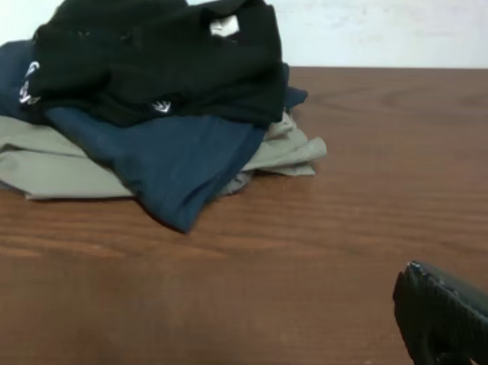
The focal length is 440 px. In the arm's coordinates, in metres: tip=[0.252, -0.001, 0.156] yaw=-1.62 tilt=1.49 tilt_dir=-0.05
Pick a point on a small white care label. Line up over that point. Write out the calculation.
Small white care label: at (222, 27)
Spot straight below the gripper: below the image
Error right in the image ~ 0.035 m
Error up in the image ~ 0.348 m
Image right, in the arm's axes = (cos(yaw), sin(yaw)) = (cos(-1.62), sin(-1.62)) = (-0.049, -0.999)
Image up, in the arm's axes = (-sin(yaw), cos(yaw)) = (0.999, -0.049)
Move = error right * image right + error up * image up = 0.035 * (-0.049, -0.999) + 0.348 * (0.999, -0.049) = (0.346, -0.052) m
Target = tip + move = (0.252, -0.001) + (0.346, -0.052) = (0.598, -0.053) m
Length of the move = sqrt(0.346**2 + (-0.052)**2) = 0.350 m
Lined up to begin with (within 0.02 m)? 0.350 >= 0.02, so no
